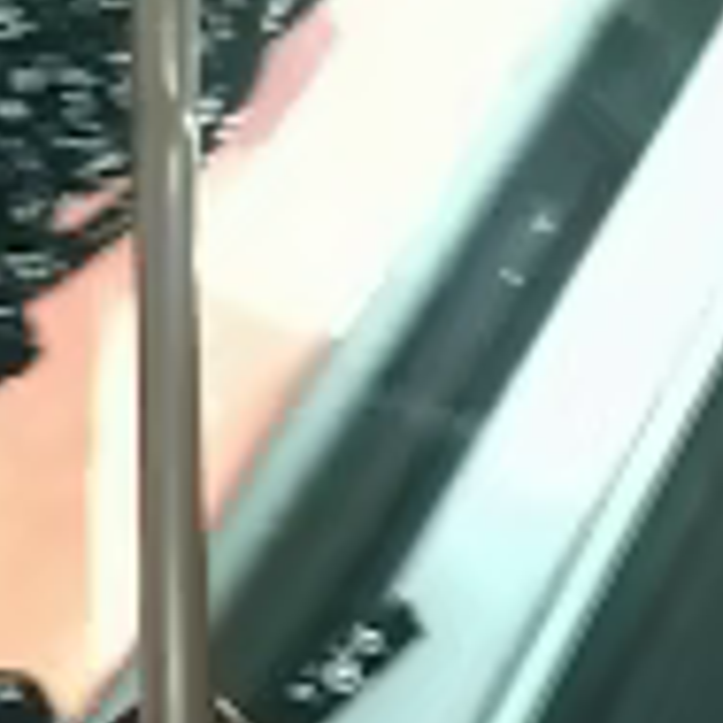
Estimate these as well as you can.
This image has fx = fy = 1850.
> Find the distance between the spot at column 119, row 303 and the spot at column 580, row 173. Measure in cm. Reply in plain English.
The distance of the spot at column 119, row 303 from the spot at column 580, row 173 is about 13.3 cm.
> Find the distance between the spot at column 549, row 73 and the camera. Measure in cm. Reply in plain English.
Along the camera's viewing axis, the spot at column 549, row 73 is 46.6 cm out.
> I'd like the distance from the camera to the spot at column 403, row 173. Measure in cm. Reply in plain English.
The distance from the camera to the spot at column 403, row 173 is 43.6 cm.
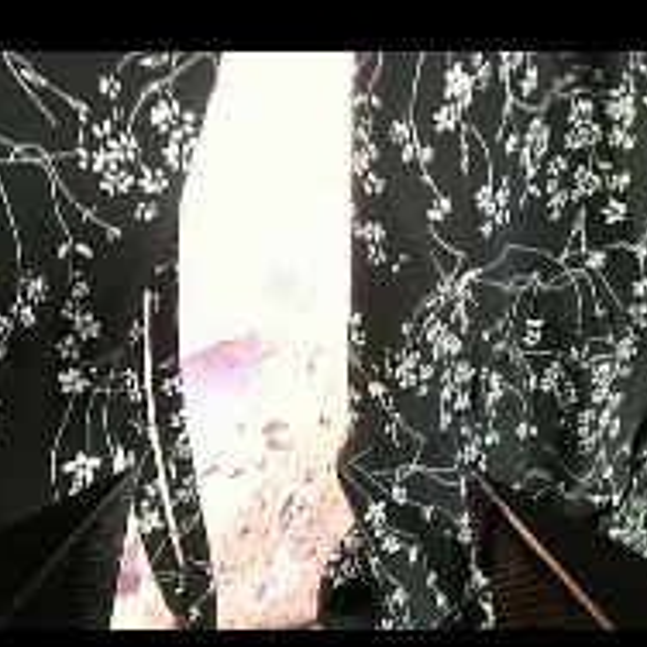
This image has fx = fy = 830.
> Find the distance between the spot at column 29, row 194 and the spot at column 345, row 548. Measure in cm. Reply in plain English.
The distance of the spot at column 29, row 194 from the spot at column 345, row 548 is about 19.3 cm.
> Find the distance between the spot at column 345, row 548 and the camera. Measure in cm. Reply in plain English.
Along the camera's viewing axis, the spot at column 345, row 548 is 32.3 cm out.
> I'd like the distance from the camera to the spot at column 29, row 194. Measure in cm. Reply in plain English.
The distance from the camera to the spot at column 29, row 194 is 19.3 cm.
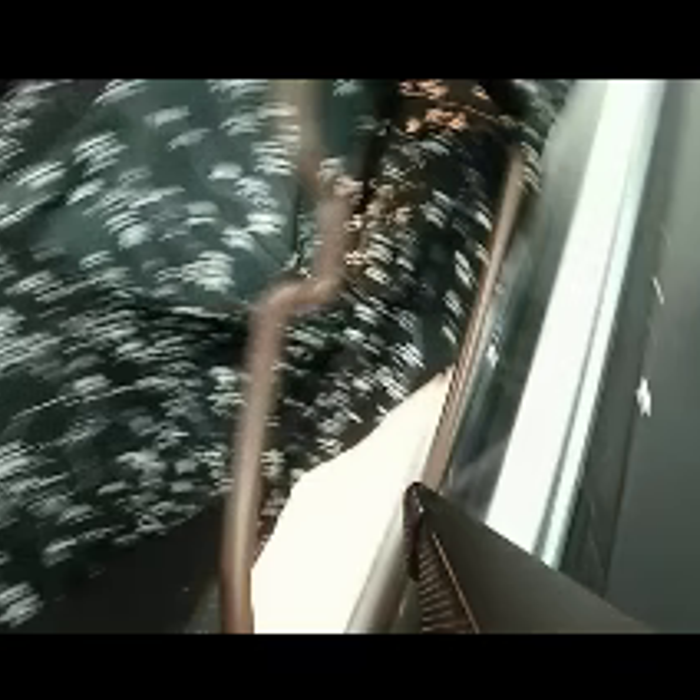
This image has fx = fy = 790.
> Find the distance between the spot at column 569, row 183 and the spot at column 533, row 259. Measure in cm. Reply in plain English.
The distance of the spot at column 569, row 183 from the spot at column 533, row 259 is about 8.8 cm.
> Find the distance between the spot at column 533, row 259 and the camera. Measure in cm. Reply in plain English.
Along the camera's viewing axis, the spot at column 533, row 259 is 46.7 cm out.
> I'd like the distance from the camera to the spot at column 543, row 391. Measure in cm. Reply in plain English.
The distance from the camera to the spot at column 543, row 391 is 41.4 cm.
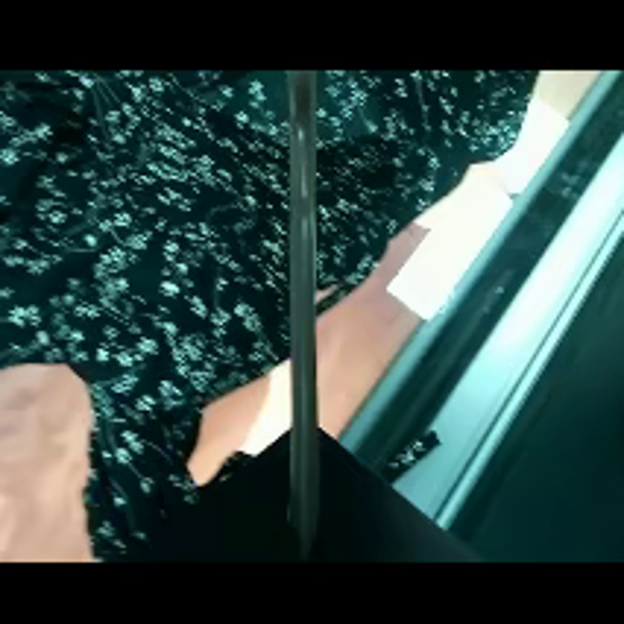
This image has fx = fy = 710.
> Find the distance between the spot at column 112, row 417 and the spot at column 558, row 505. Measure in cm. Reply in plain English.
The distance of the spot at column 112, row 417 from the spot at column 558, row 505 is about 24.8 cm.
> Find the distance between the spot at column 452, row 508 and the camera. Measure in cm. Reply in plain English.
Along the camera's viewing axis, the spot at column 452, row 508 is 39.2 cm out.
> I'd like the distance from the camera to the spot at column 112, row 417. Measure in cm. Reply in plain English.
The distance from the camera to the spot at column 112, row 417 is 35.7 cm.
